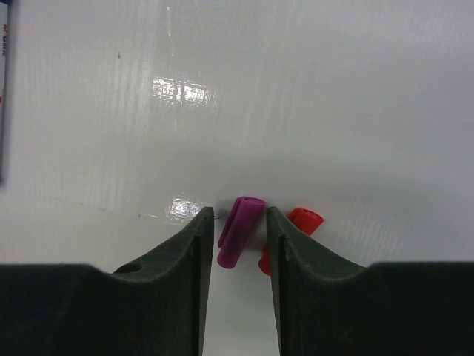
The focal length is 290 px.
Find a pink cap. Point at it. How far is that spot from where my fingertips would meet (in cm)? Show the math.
Where the fingertips would meet: at (239, 212), depth ≈ 15.0 cm
Pink cap: at (247, 208), depth ≈ 14.6 cm
Forward = object depth − fingertip depth = 14.6 − 15.0 = -0.4 cm
Right of the fingertips ≈ 0.4 cm
Down from the fingertips ≈ -0.3 cm
Distance = √(forward² + right² + down²) = √((-0.4)² + 0.4² + (-0.3)²) = 0.6 cm
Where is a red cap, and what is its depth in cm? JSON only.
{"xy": [306, 220], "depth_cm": 14.4}
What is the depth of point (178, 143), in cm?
15.0
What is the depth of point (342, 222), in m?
0.150
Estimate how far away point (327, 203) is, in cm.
14.8
